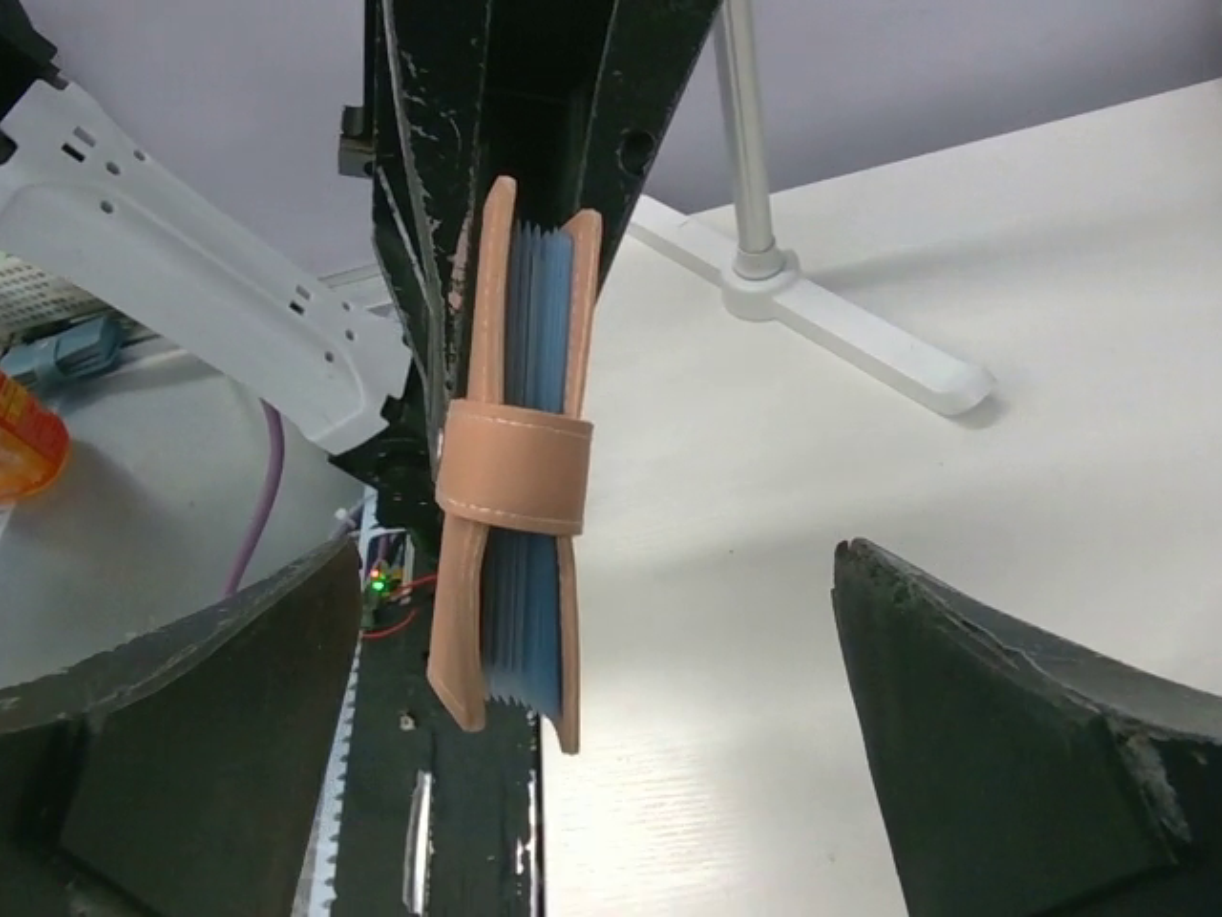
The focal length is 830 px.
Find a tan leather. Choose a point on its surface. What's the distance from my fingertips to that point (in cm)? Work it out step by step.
Where the fingertips would meet: pixel (594, 554), depth ≈ 15.0 cm
Tan leather: pixel (514, 463), depth ≈ 14.5 cm
Forward = object depth − fingertip depth = 14.5 − 15.0 = -0.5 cm
Right of the fingertips ≈ -1.4 cm
Down from the fingertips ≈ -1.6 cm
Straight-line distance = √(forward² + right² + down²) = √((-0.5)² + (-1.4)² + (-1.6)²) = 2.2 cm
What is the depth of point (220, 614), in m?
0.106
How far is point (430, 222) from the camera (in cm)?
17.6
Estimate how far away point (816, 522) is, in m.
0.493
